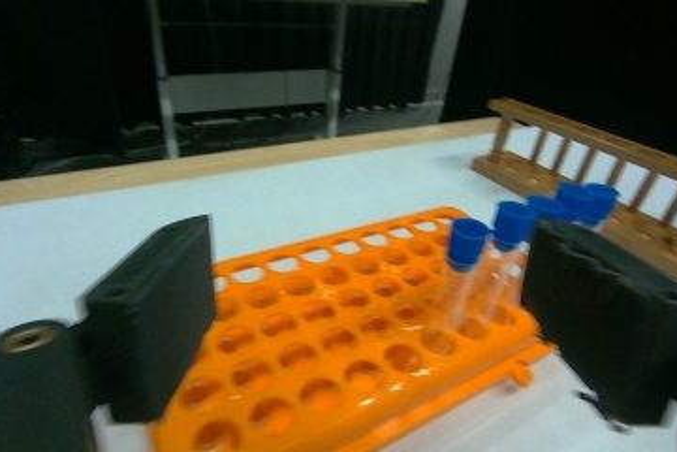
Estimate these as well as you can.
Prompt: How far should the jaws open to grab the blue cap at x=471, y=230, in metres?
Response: 0.013

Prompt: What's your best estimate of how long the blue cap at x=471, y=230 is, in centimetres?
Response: 2.4

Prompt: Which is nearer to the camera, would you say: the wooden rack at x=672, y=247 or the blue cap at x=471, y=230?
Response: blue cap

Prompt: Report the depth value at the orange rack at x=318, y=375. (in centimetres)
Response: 18.2

